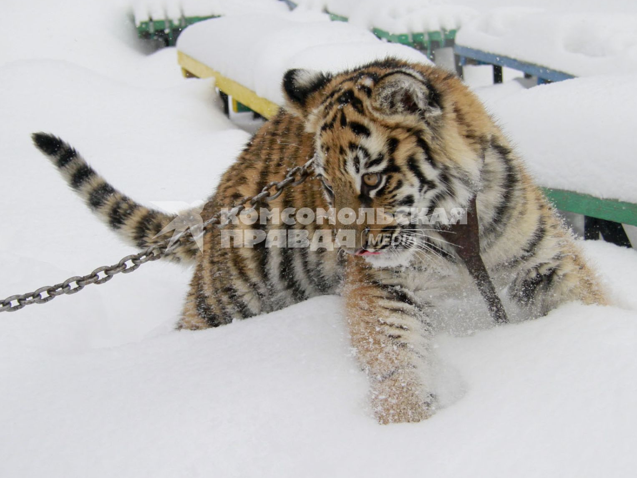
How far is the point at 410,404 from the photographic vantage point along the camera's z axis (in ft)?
6.10

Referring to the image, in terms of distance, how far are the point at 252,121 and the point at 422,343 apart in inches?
210

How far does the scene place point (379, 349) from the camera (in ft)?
6.57

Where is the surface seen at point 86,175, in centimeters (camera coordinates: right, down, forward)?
(-104, -28, 281)

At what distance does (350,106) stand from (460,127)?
37 centimetres

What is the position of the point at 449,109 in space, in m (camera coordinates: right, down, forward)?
(0.43, -0.42, 2.07)

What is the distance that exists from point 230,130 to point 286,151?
11.9 ft

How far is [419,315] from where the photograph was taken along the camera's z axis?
213 cm

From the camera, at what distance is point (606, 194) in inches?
128

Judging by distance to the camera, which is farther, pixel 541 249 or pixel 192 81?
pixel 192 81

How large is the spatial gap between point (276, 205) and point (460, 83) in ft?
2.78

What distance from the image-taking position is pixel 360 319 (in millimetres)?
2107

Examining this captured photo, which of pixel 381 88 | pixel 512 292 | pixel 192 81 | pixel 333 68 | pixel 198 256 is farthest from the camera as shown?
pixel 192 81

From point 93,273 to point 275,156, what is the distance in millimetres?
970

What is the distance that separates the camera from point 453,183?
2.07m

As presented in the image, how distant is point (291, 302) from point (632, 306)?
1372 mm

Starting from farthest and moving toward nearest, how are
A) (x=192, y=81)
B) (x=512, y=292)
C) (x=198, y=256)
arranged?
(x=192, y=81) > (x=198, y=256) > (x=512, y=292)

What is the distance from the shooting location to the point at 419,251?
2.13m

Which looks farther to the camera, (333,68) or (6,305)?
(333,68)

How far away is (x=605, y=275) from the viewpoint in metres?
3.06

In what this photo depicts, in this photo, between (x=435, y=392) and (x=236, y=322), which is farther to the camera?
(x=236, y=322)

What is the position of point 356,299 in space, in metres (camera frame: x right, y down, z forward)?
(0.13, 0.21, 2.16)

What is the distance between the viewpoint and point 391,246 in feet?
6.85
